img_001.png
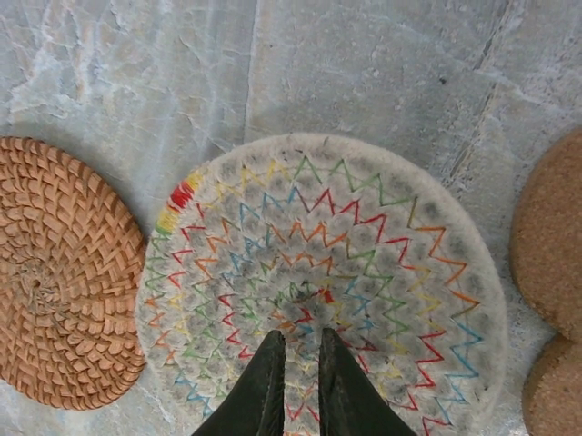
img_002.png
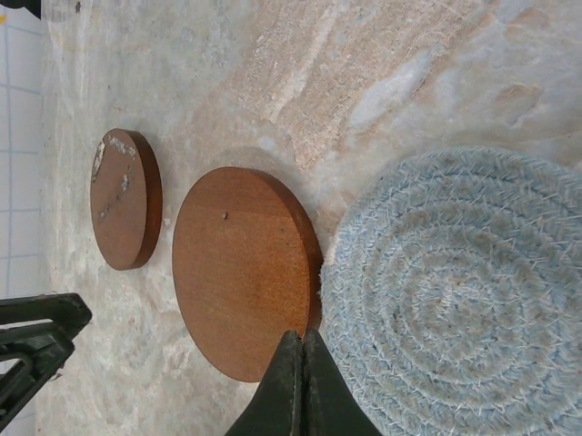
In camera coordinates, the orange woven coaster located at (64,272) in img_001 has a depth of 126 millimeters.
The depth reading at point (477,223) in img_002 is 106 millimeters.
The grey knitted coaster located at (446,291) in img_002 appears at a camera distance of 113 millimeters.
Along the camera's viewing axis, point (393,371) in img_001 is 91 millimeters out.
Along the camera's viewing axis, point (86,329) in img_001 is 129 millimeters out.
